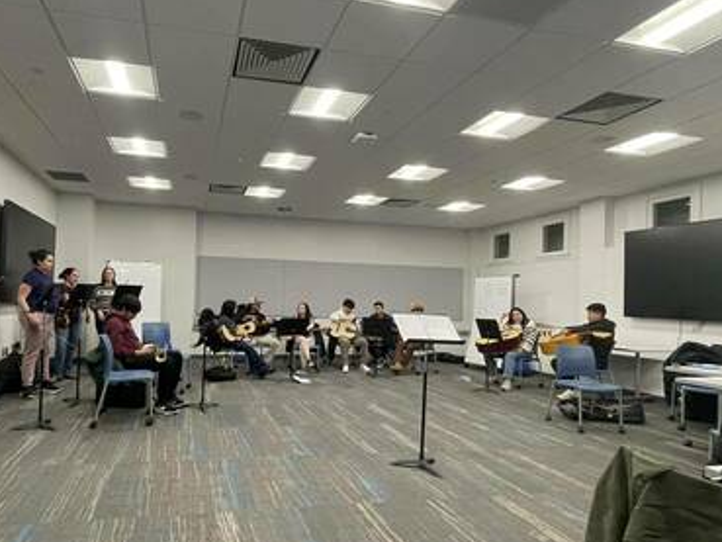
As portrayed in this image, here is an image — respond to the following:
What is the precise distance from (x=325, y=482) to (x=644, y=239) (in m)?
6.41

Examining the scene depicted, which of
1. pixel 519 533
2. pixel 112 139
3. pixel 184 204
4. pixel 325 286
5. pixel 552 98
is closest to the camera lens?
pixel 519 533

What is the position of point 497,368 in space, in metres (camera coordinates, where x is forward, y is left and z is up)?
(9.22, -2.38, -1.79)

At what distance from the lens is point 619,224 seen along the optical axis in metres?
8.42

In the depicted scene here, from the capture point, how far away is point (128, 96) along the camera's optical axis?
166 inches

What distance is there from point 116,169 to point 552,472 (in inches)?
245

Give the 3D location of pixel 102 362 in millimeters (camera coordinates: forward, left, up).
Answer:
(4088, 2319, -826)

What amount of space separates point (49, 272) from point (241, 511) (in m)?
4.05

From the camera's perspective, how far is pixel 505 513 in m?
2.89

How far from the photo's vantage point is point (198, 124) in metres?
4.89

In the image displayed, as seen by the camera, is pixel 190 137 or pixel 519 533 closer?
pixel 519 533

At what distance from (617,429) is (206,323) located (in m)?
4.56

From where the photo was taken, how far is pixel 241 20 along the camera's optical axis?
315cm

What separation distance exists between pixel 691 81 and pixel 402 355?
18.8 ft

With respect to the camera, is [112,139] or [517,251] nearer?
[112,139]

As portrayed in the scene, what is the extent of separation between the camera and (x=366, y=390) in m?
6.73

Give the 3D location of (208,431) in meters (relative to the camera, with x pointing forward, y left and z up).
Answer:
(4.11, 1.35, -1.41)

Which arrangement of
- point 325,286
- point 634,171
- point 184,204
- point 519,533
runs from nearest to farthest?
point 519,533 → point 634,171 → point 184,204 → point 325,286

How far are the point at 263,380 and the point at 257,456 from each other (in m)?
3.67

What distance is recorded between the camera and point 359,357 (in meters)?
9.87

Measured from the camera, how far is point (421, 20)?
3.24m

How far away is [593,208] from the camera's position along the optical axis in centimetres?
866

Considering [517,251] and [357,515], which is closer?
[357,515]
